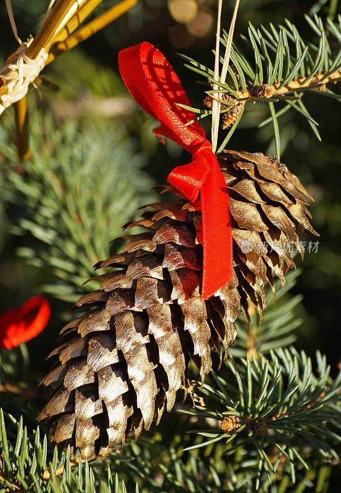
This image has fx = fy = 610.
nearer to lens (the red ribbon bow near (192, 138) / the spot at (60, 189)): the red ribbon bow near (192, 138)
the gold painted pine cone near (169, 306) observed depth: 187mm
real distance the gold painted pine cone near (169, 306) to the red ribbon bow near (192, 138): 53mm
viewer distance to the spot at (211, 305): 189mm
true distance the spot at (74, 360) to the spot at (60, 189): 102mm
